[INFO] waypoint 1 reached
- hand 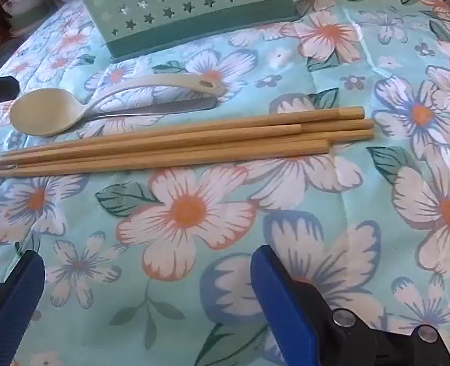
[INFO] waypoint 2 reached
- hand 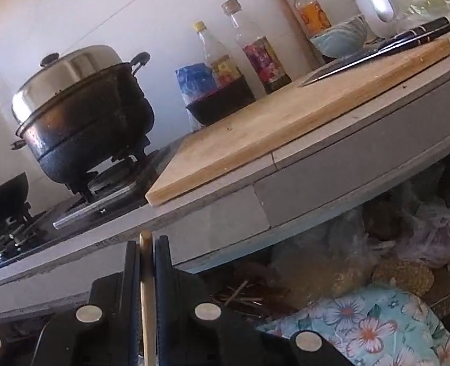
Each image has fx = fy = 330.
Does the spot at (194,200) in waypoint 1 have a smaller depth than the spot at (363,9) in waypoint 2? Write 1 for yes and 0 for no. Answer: 1
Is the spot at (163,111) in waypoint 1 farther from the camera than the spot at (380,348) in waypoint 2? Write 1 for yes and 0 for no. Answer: 0
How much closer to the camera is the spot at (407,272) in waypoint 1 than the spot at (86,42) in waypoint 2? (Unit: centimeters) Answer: 72.6 cm.
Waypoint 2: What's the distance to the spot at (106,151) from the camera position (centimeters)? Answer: 57.3 cm.
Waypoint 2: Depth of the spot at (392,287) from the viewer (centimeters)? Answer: 46.6 cm.
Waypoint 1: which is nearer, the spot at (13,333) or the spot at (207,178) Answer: The spot at (13,333).
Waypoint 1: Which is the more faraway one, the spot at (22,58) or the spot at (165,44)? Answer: The spot at (22,58).
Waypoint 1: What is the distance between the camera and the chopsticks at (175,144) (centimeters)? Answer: 18.2 cm.
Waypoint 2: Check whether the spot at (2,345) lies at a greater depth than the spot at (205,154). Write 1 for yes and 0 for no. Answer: 0
